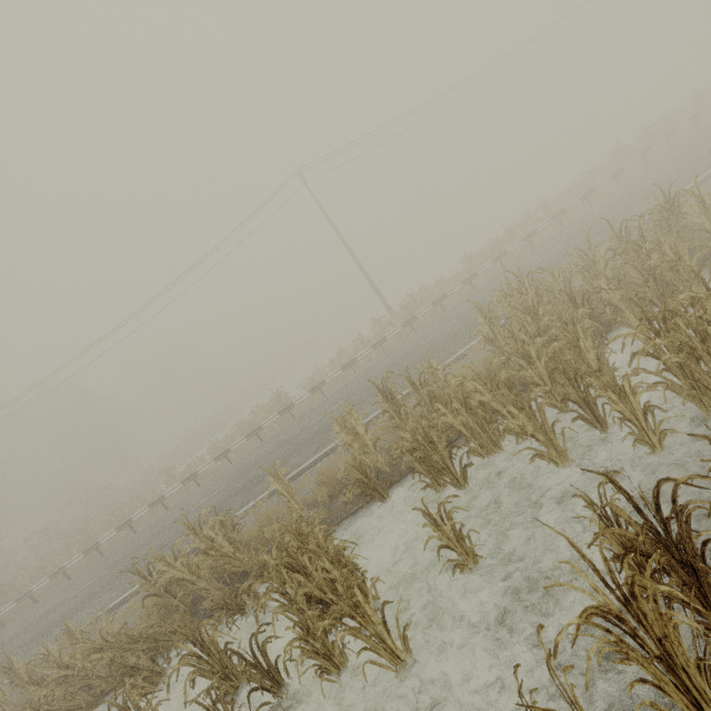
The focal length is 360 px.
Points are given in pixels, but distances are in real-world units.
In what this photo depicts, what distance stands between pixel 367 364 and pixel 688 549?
57.4 ft

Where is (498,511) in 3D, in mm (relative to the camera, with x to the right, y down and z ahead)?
(2268, 2480, 5648)

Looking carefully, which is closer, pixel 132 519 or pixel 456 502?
pixel 456 502

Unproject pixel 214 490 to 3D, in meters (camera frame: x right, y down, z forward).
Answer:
(-5.93, 5.70, 15.01)

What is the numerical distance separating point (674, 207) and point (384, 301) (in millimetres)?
17656

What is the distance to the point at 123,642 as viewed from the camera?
6711 millimetres

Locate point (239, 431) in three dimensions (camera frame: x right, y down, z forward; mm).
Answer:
(-7235, 4743, 22156)

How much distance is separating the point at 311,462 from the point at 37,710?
7157 millimetres

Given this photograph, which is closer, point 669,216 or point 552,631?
point 552,631

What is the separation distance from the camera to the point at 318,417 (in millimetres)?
15094

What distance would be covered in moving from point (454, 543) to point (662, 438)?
9.68ft

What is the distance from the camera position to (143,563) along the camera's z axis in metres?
12.3

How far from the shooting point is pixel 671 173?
1438cm

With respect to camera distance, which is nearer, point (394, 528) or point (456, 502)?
point (456, 502)

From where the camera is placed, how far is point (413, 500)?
730 cm

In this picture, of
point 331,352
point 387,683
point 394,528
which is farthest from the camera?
point 331,352

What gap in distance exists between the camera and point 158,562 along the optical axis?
303 inches

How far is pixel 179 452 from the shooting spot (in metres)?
34.4

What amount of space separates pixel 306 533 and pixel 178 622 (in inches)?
165

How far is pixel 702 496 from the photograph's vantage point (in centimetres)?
392

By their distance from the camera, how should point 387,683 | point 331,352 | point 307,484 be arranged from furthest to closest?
point 331,352 → point 307,484 → point 387,683
